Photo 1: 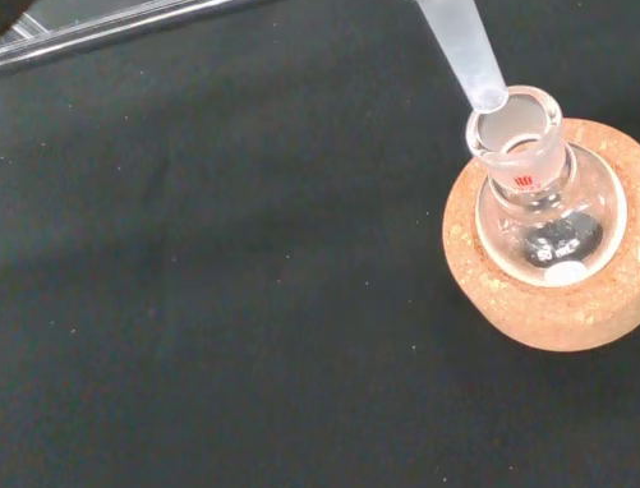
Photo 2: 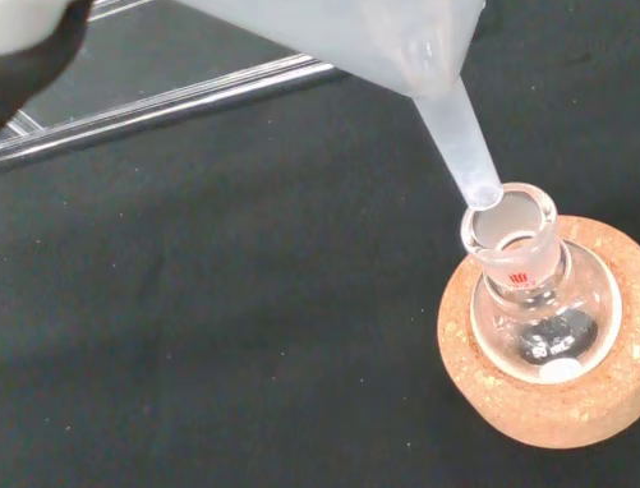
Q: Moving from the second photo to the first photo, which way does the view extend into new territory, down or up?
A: down
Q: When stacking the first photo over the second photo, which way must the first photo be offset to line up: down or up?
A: down
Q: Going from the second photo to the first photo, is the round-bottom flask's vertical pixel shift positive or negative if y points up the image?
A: positive
